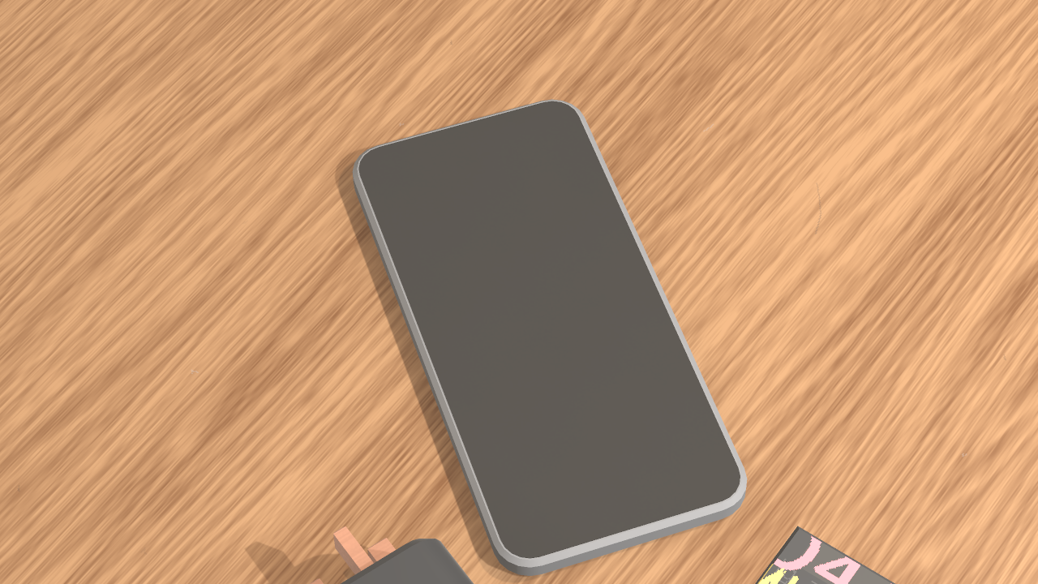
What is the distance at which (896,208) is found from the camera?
792 mm

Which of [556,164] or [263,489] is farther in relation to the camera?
[556,164]

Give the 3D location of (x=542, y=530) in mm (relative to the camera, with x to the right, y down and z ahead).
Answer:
(6, 66, 720)

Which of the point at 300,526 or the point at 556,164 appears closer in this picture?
the point at 300,526

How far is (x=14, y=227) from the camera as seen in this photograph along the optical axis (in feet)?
2.590

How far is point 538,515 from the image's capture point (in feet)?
2.370

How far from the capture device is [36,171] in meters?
0.802

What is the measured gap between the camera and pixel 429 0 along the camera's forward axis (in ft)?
2.757

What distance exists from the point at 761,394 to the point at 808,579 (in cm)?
26.4

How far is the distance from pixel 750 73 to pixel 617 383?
13.0 centimetres

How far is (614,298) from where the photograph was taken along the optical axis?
76.4 centimetres

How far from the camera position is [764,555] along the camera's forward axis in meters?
0.724

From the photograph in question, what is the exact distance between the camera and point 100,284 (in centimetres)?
77.7

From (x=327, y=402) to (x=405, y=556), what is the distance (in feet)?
0.270

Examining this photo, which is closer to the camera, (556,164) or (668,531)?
(668,531)

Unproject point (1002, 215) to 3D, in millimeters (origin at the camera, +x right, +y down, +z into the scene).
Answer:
(148, -23, 791)

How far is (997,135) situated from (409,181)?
185 mm

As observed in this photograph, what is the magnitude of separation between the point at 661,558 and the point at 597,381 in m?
0.057

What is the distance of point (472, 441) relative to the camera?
0.736 meters

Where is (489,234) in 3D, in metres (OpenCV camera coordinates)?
(-0.009, -0.017, 0.777)

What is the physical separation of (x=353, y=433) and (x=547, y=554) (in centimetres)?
7.2
